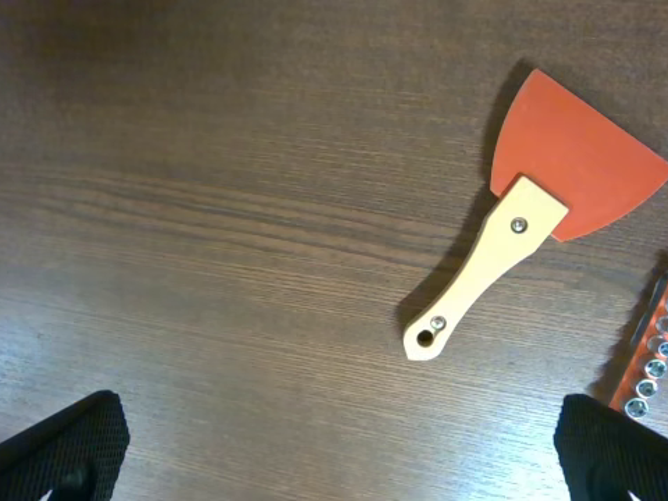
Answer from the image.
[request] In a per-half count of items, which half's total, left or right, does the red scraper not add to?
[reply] Left.
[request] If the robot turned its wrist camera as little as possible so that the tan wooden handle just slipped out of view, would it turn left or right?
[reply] Left.
